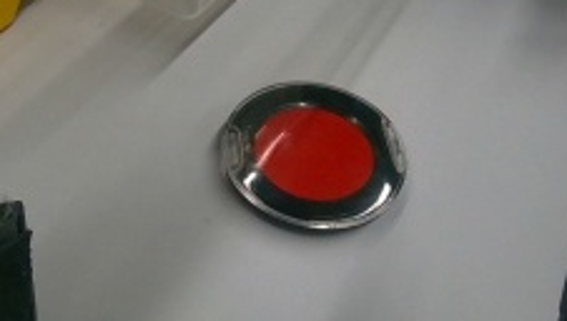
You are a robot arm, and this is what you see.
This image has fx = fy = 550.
Tell me the distance from the viewpoint to the point at (191, 317).
Answer: 15.2 cm
Distance of the point at (84, 129) from the lens?
Answer: 18.9 cm
Range to the point at (387, 51)?
Answer: 23.9 cm
What is the depth value of the point at (206, 126)?
Answer: 19.8 cm
